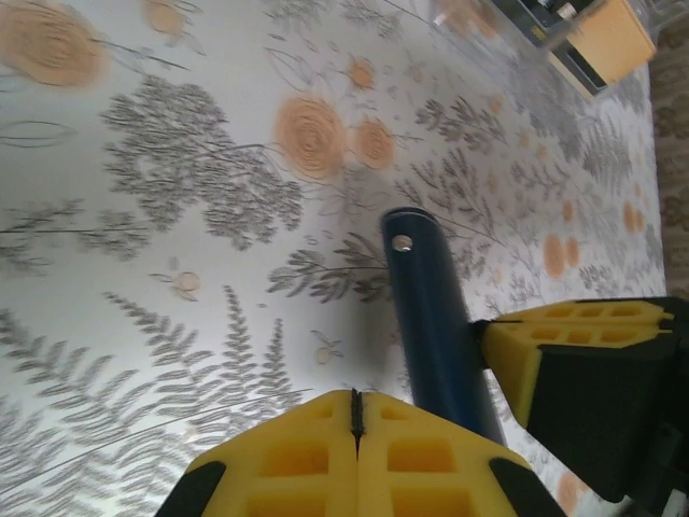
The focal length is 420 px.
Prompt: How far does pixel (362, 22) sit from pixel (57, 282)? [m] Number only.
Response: 0.198

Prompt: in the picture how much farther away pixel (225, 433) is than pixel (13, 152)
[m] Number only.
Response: 0.037

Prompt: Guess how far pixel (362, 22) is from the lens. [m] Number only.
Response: 0.231

